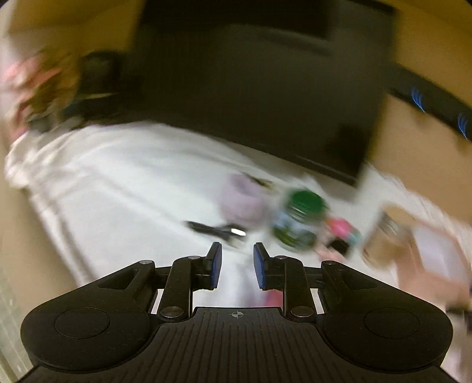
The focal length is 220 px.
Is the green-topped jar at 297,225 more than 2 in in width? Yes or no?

yes

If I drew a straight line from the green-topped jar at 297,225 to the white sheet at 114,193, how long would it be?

about 13 in

